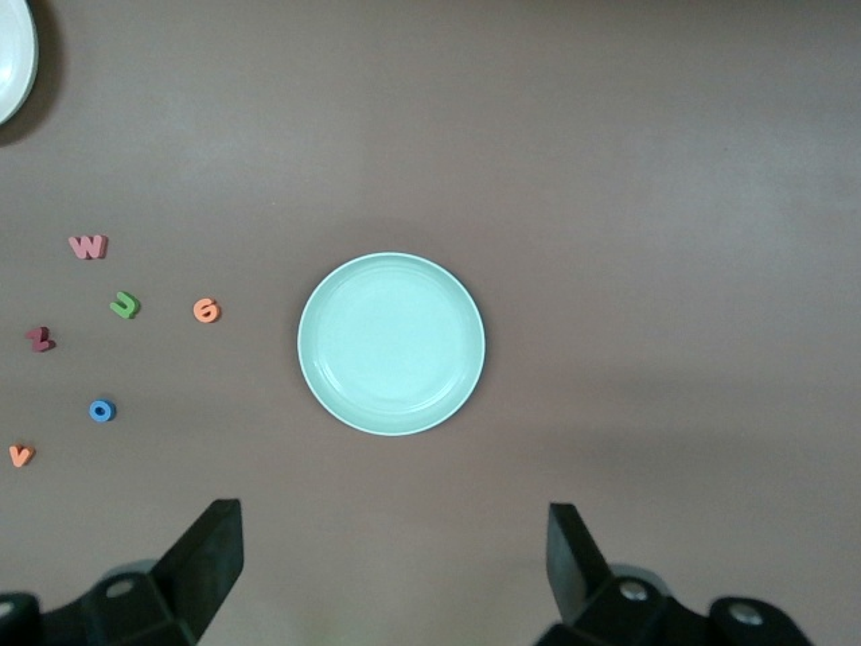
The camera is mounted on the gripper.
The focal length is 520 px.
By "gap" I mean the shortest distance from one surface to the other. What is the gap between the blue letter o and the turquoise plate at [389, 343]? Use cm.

Around 23.1 cm

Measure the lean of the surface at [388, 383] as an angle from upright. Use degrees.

Around 89 deg

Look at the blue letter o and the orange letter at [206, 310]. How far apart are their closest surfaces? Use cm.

Around 14.7 cm

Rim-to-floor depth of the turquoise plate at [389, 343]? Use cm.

Around 1.8 cm

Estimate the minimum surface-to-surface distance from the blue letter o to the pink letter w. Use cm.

Around 15.9 cm

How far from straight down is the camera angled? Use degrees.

Around 9 deg

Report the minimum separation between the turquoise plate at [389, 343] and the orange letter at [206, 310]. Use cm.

Around 9.4 cm

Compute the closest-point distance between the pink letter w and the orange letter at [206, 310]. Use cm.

Around 11.2 cm

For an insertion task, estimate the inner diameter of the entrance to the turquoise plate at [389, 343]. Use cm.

Around 18.8 cm

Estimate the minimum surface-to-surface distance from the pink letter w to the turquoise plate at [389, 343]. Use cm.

Around 22.9 cm

